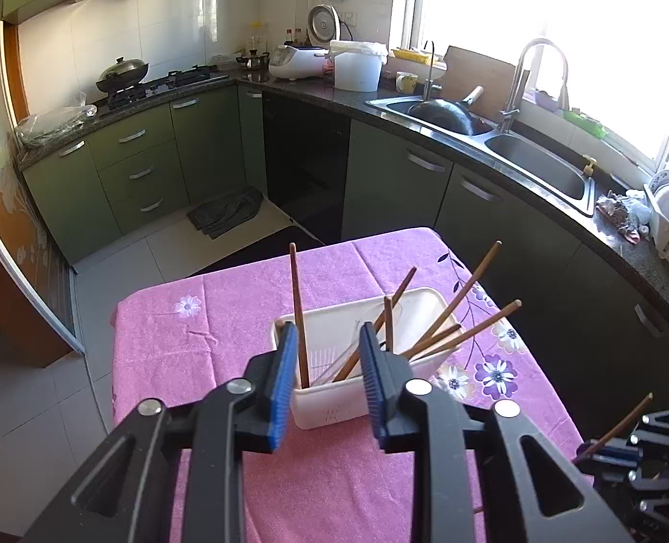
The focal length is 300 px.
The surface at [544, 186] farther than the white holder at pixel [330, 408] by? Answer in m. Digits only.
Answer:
0.355
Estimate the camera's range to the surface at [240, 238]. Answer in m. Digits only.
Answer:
1.584
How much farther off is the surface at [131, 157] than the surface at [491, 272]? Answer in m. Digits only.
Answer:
0.393
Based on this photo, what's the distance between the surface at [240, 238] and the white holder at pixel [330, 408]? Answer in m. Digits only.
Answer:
1.479
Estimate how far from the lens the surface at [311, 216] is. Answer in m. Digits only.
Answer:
1.438
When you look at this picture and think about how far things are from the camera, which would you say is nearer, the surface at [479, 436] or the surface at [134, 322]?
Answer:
surface at [479, 436]
